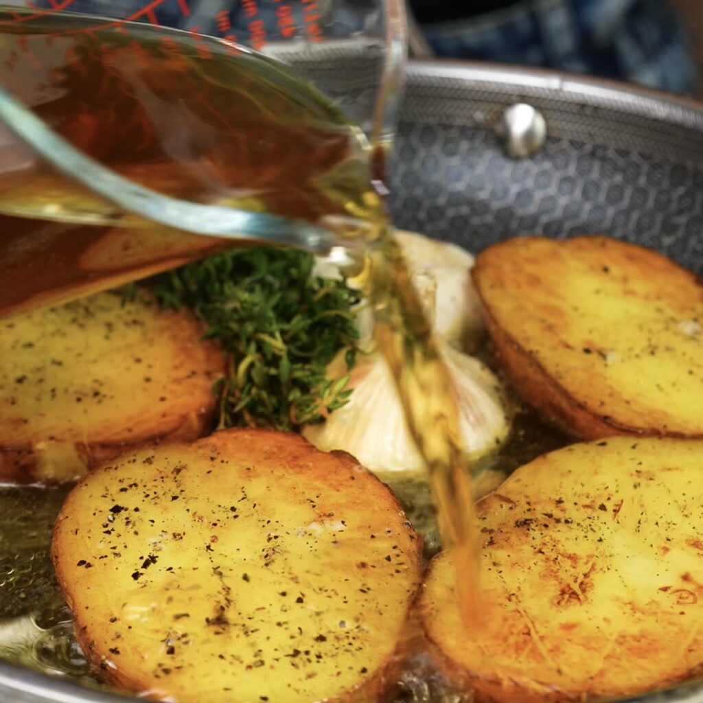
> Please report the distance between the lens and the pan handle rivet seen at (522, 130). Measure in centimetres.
43.6 cm.
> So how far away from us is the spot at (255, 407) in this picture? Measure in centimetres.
35.6 cm.
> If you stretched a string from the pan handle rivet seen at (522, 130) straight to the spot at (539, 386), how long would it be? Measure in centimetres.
10.7 cm.
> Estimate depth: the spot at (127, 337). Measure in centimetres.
36.7 cm.
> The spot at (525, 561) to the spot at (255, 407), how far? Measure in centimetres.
8.1 cm.
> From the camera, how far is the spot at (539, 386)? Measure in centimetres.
35.7 cm.
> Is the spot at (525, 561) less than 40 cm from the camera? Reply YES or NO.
YES.
